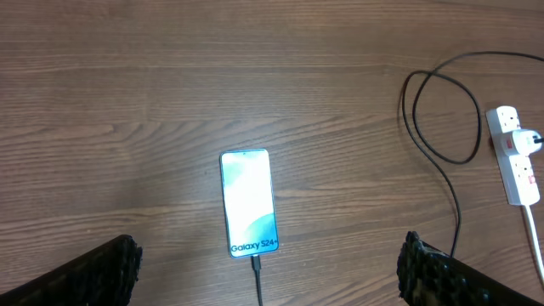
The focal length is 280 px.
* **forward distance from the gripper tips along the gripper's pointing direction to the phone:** 28 cm
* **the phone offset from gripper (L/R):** left: 4 cm
